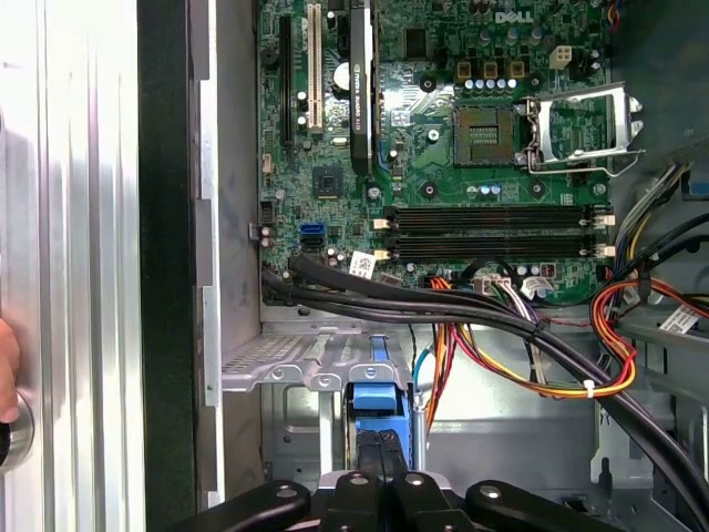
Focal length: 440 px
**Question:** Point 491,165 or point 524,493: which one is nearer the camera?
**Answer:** point 524,493

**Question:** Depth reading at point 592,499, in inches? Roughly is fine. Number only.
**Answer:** 13

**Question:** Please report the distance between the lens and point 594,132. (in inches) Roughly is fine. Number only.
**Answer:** 12

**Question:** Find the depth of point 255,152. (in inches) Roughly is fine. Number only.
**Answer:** 12

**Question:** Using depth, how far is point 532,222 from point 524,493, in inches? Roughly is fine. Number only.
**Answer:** 9

